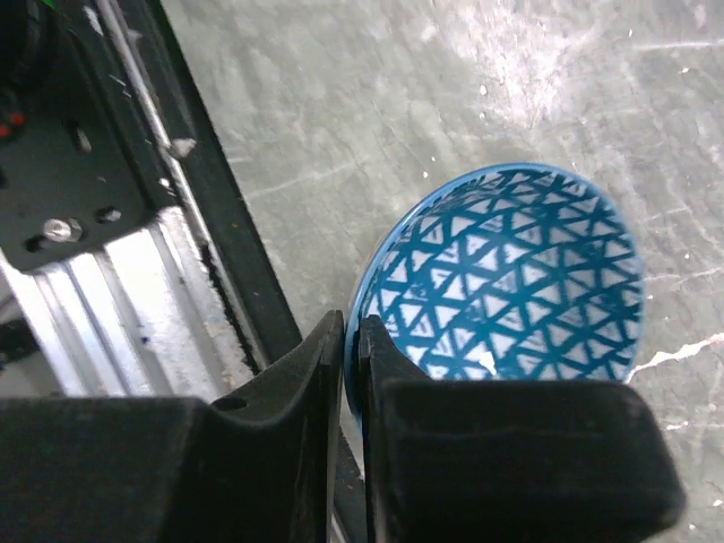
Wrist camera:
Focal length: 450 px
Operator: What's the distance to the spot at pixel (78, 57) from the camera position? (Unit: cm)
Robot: The spot at pixel (78, 57) sits about 19 cm away.
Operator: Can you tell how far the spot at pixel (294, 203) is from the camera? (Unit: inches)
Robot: I'd estimate 8 in.
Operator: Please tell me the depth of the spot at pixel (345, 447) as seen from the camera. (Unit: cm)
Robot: Roughly 23 cm from the viewpoint.
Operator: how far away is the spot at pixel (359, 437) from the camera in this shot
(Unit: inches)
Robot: That's 9 in.
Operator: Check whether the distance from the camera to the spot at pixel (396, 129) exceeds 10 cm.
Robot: Yep
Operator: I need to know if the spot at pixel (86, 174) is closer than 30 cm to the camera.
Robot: Yep
